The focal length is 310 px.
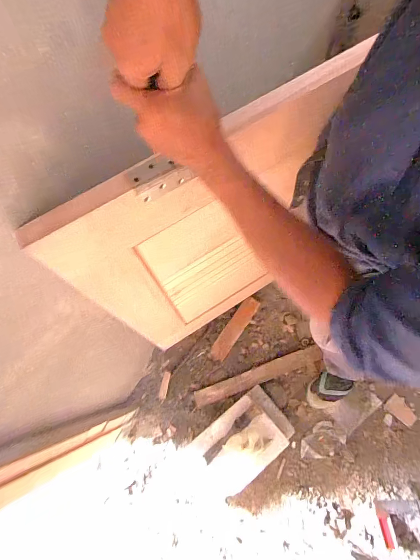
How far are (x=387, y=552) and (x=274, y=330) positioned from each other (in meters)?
0.73

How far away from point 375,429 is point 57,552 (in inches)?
46.67

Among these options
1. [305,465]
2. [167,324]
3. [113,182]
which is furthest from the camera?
[305,465]

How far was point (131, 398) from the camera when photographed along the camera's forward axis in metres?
1.08

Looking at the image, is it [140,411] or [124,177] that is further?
[140,411]

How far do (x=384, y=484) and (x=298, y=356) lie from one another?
46.6cm

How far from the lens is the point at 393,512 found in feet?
3.06

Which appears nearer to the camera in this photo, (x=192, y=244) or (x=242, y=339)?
(x=192, y=244)

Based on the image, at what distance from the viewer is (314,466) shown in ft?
3.41

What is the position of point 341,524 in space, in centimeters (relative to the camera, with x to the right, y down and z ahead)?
(41.2, 76.5, 96.0)

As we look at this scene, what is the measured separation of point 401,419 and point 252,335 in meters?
0.62

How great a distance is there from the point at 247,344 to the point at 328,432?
0.42 m

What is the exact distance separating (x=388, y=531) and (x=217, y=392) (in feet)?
2.18

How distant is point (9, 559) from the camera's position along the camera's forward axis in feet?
3.73

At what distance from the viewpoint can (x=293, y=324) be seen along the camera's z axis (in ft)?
3.98

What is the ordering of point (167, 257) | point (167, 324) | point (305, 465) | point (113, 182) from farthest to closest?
point (305, 465)
point (167, 324)
point (167, 257)
point (113, 182)

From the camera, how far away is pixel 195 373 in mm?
1164

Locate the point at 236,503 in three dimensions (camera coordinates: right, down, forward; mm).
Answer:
(89, 748, 1025)

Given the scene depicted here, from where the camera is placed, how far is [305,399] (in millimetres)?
1134

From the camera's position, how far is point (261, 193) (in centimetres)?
34.1

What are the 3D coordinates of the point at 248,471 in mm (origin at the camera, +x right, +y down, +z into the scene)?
(119, 596, 953)

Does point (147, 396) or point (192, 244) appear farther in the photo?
point (147, 396)

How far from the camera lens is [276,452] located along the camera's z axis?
956 mm
